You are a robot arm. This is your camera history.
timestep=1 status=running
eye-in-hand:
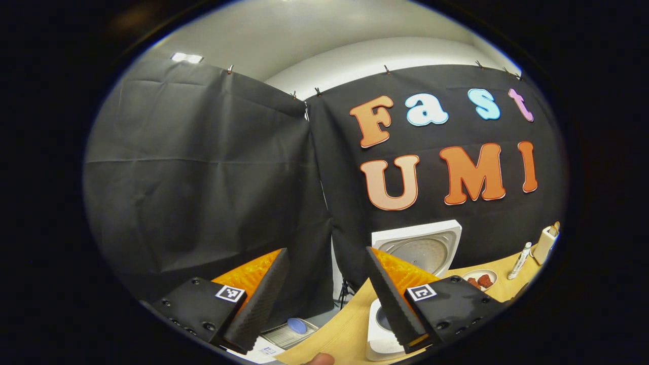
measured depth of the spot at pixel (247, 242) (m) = 0.528
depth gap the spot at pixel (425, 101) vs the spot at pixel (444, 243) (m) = 0.355
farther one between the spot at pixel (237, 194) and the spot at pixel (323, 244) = spot at pixel (323, 244)
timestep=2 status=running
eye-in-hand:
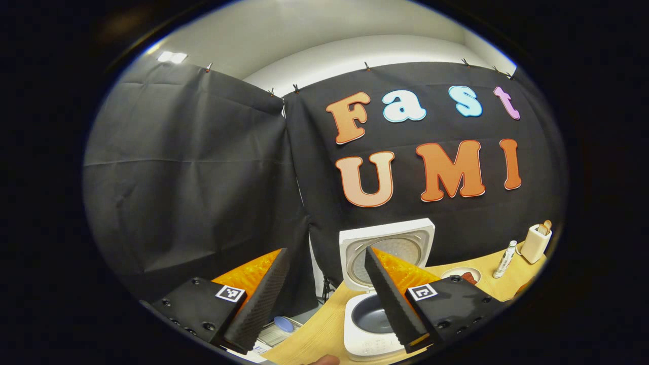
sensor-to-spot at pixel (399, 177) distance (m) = 0.726
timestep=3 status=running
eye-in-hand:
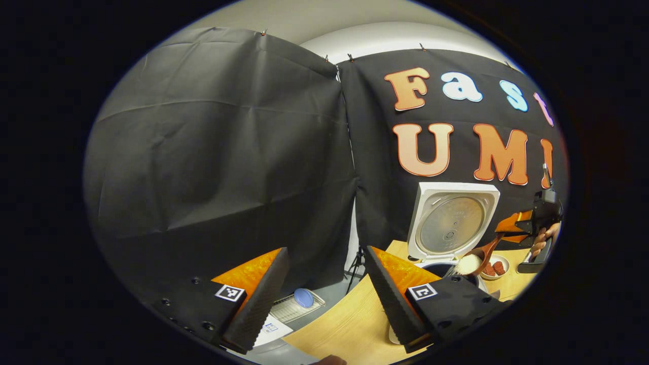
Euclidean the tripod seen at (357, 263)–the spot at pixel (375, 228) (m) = 0.432
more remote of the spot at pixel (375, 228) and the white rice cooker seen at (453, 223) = spot at pixel (375, 228)
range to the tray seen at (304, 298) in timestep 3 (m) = 0.796
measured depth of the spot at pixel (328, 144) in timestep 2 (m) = 0.952
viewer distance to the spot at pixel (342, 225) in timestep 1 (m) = 1.022
